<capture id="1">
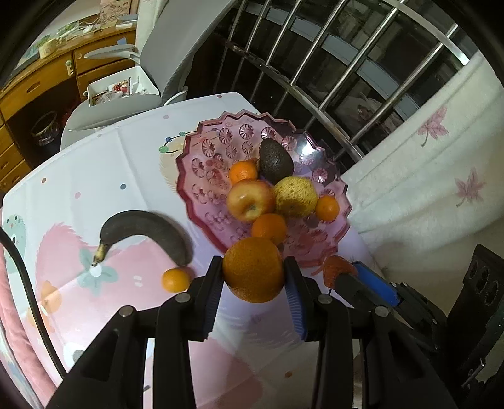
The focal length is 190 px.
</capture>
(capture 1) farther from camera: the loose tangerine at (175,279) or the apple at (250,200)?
apple
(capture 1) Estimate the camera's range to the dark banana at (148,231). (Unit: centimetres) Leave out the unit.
22.5
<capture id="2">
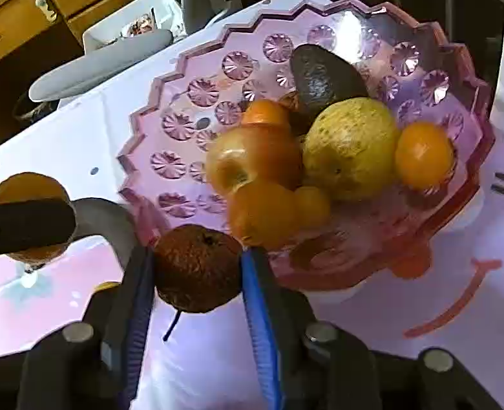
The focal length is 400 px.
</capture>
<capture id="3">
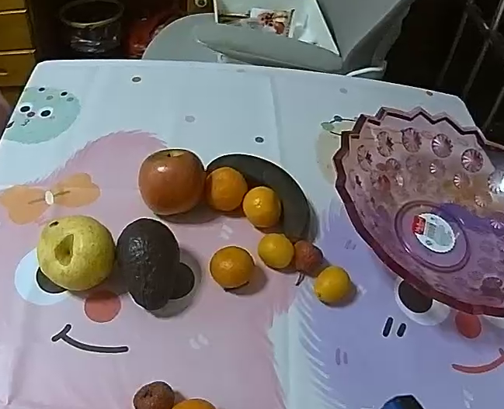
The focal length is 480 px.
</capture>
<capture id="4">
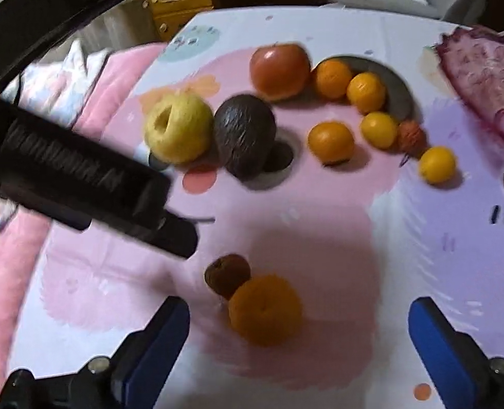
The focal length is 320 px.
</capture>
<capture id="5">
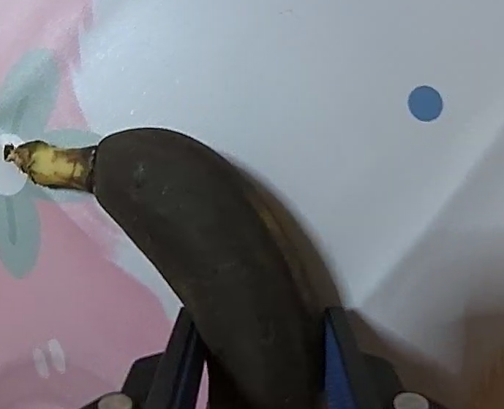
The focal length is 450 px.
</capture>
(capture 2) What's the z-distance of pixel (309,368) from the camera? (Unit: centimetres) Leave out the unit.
7.6
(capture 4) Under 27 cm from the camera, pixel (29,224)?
nope
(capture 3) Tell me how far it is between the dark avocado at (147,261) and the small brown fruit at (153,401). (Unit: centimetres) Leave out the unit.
11.9
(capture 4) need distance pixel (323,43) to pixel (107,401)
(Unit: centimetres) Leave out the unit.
45.1
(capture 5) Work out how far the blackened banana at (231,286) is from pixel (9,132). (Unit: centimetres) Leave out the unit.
9.5
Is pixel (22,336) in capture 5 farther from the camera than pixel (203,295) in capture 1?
yep
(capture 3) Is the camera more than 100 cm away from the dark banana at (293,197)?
nope
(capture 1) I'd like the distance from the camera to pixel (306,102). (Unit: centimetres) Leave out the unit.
43.9
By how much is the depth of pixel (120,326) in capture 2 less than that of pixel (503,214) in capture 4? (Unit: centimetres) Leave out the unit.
13.2
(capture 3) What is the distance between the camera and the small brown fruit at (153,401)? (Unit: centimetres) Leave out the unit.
34.2
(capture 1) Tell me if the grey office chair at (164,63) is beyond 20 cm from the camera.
yep
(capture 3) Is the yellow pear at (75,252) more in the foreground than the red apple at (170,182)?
yep
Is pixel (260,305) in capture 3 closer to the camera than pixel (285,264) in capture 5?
nope
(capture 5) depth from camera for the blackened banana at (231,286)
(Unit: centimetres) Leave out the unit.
10.1
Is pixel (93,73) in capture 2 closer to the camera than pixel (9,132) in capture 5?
nope
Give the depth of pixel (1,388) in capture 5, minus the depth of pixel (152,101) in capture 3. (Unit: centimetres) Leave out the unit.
-46.6
